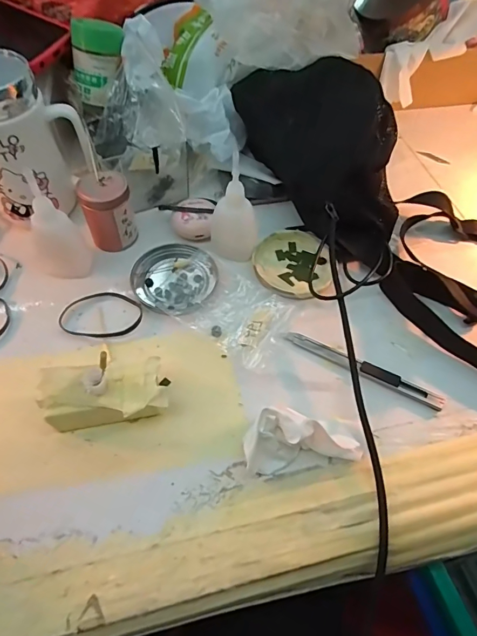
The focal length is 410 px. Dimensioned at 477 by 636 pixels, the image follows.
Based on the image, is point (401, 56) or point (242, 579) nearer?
point (242, 579)

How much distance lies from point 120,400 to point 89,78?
33.9cm

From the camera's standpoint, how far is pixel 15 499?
28.1 centimetres

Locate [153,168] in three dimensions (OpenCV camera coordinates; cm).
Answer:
(-8.3, -14.6, 40.3)

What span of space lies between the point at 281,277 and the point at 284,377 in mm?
104

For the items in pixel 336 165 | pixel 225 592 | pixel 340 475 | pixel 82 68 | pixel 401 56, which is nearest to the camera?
pixel 225 592

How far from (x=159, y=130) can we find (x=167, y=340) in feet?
0.729

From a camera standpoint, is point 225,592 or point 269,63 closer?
point 225,592

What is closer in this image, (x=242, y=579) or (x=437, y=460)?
(x=242, y=579)

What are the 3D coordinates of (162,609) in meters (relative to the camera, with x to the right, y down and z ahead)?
(-0.046, 0.177, 0.251)

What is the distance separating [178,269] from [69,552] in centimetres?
24.0

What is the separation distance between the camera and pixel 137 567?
0.859 feet

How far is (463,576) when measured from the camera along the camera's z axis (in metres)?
0.459

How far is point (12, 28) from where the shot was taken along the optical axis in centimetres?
50.4

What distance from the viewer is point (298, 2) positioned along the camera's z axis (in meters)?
0.415

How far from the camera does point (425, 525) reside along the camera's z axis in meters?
0.276

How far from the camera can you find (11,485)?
11.24 inches

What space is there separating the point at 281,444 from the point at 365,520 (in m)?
0.073

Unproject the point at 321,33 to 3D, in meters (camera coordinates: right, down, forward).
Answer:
(0.091, -0.310, 0.449)

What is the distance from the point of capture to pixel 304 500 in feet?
0.935

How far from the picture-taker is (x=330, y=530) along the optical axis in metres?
0.275

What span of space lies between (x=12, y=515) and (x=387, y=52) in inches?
23.92

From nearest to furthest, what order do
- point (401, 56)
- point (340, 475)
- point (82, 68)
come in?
point (340, 475) → point (82, 68) → point (401, 56)
